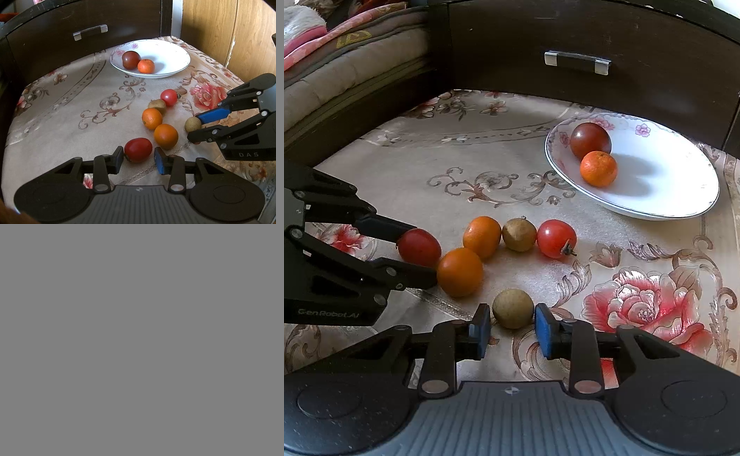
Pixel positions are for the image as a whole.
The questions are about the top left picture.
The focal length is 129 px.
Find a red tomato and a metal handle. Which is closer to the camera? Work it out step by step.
Red tomato: pixel (138, 149), depth ≈ 14.3 cm
Metal handle: pixel (90, 32), depth ≈ 25.5 cm
Comparison: 14.3 < 25.5
Answer: red tomato
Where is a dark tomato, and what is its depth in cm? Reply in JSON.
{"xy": [131, 60], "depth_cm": 24.5}
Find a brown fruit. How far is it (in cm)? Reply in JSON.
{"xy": [193, 124], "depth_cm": 17.0}
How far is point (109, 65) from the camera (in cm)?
29.9
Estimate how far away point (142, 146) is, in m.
0.146
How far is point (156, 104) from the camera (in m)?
0.193
